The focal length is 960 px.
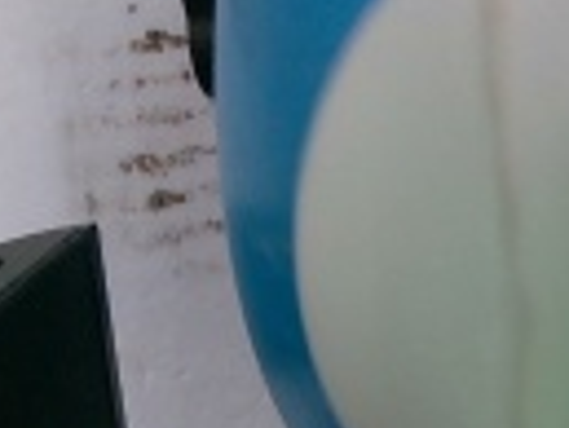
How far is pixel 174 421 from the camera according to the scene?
0.959 ft

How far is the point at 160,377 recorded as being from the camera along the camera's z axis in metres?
0.293

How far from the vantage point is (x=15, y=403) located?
0.087m

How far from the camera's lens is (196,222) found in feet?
0.954

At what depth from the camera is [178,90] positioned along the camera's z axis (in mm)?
291

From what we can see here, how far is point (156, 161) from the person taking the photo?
0.958 ft

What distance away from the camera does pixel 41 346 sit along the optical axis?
92 mm
